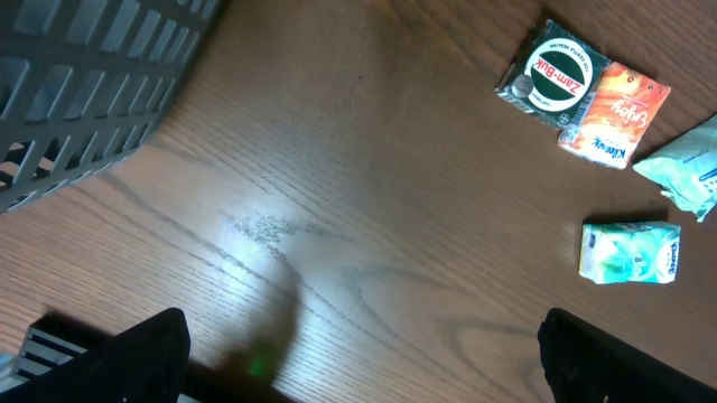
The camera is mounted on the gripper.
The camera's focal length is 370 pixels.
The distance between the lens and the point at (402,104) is 31.3cm.
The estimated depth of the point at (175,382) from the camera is 9.3cm.
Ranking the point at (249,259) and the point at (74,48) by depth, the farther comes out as the point at (249,259).
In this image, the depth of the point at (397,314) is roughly 35.7cm.
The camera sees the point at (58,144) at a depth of 18.2cm.
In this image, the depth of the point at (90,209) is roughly 32.4cm.
